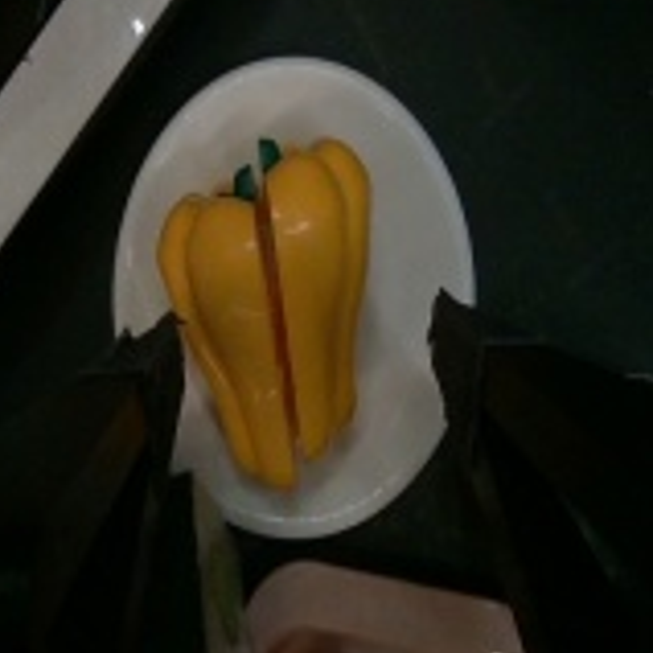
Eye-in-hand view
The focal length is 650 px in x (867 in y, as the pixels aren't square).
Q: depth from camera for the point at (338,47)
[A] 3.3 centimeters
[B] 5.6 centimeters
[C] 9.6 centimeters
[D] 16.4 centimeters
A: D
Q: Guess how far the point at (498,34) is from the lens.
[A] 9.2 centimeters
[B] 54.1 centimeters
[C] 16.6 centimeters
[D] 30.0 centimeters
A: C
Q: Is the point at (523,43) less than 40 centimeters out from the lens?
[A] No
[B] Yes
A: B
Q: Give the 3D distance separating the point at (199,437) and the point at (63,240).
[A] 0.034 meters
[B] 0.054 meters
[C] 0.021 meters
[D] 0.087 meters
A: B
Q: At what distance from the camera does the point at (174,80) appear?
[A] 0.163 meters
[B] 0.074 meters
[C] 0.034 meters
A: A
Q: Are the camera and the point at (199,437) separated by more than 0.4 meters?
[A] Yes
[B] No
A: B
